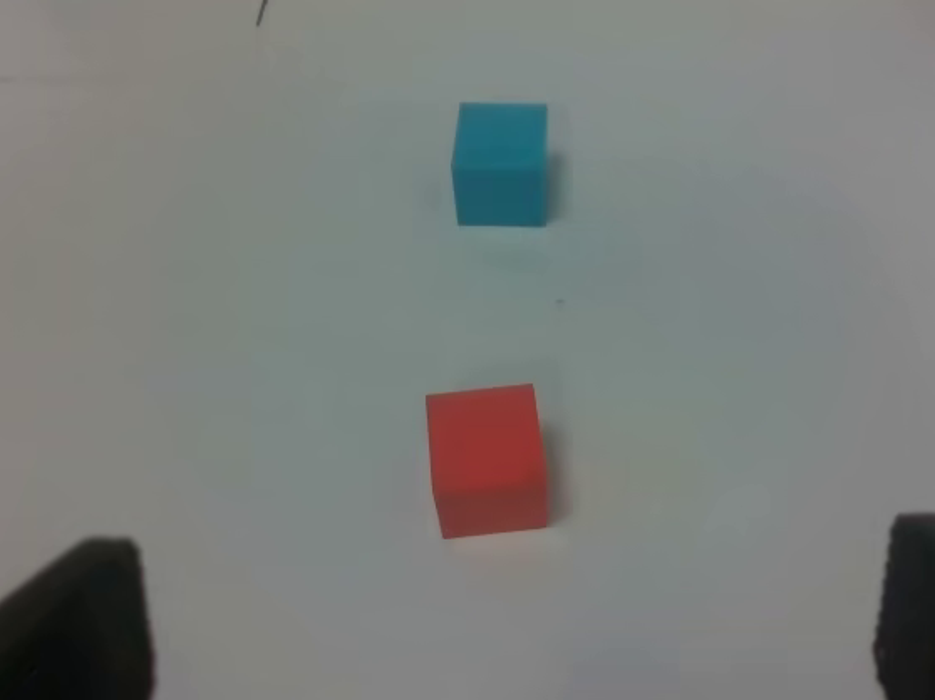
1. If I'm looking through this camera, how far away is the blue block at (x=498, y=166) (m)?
0.443 m
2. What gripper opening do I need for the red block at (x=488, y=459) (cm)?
4.1 cm
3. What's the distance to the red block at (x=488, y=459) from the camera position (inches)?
14.0 in
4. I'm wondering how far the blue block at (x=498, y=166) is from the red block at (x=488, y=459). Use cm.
14.5 cm
